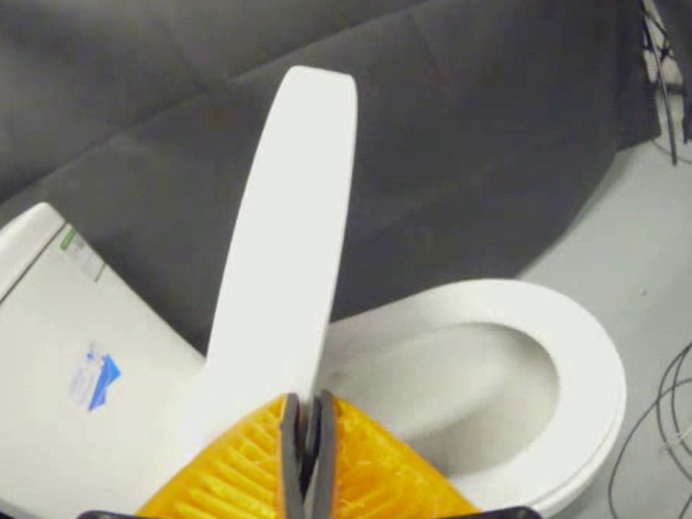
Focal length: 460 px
Tell me which of the surface at column 286, row 432 and the grey floor at column 638, row 263 sits nearer to the lens. surface at column 286, row 432
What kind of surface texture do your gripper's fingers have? The fingers have a ridged surface with rows of raised lines.
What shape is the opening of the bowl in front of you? The opening is a rounded oval.
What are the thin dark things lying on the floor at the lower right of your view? Cables.
